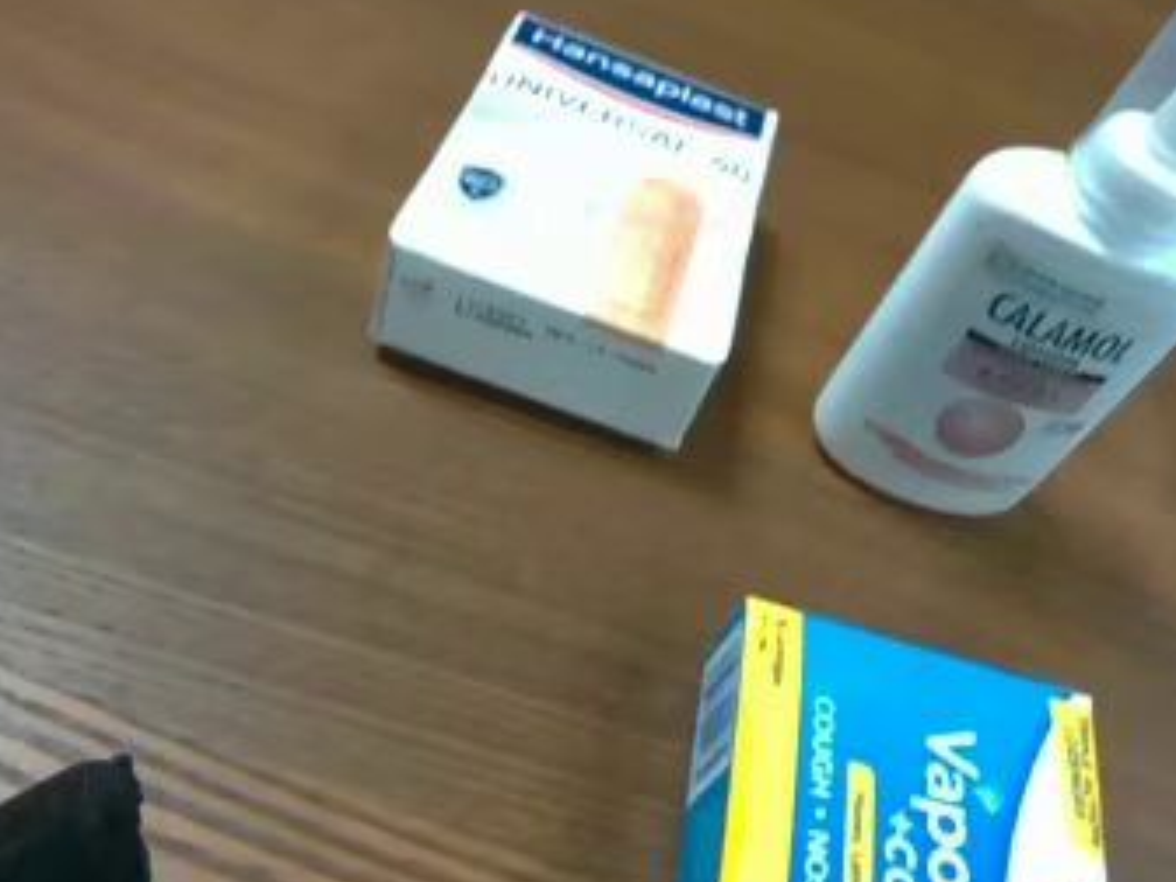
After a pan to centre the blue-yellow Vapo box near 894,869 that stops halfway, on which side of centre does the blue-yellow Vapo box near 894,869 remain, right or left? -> right
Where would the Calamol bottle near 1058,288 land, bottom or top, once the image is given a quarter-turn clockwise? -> bottom
